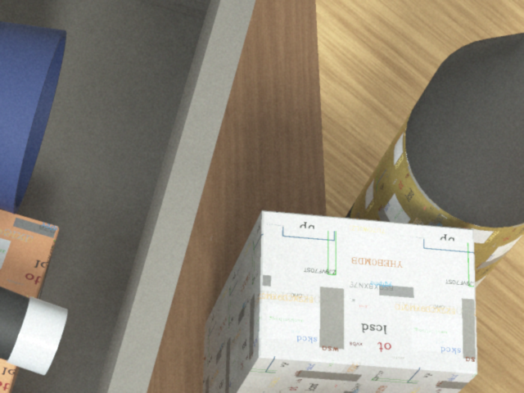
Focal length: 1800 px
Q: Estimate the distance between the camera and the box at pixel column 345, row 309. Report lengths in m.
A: Its depth is about 0.758 m.
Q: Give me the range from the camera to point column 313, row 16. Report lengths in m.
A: Roughly 0.993 m from the viewpoint.
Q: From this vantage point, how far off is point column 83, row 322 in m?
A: Around 0.899 m.
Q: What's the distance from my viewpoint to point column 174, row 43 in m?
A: About 0.967 m.
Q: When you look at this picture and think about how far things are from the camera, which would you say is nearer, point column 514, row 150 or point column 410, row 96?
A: Point column 514, row 150, by the look of it.
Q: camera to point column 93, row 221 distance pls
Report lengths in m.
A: I'd say 0.920 m.
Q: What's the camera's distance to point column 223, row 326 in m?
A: Looks like 0.848 m.
